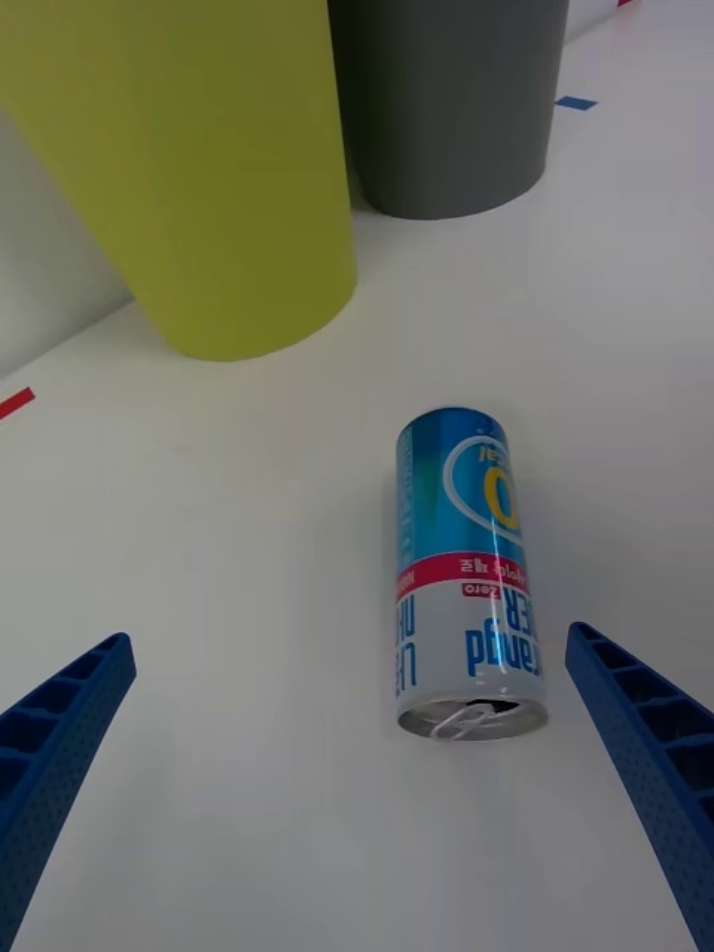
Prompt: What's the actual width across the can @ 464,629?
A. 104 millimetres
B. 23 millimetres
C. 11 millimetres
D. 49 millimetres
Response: D

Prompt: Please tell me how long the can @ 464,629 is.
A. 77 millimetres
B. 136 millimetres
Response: B

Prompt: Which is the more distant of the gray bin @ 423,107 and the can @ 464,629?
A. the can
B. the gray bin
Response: B

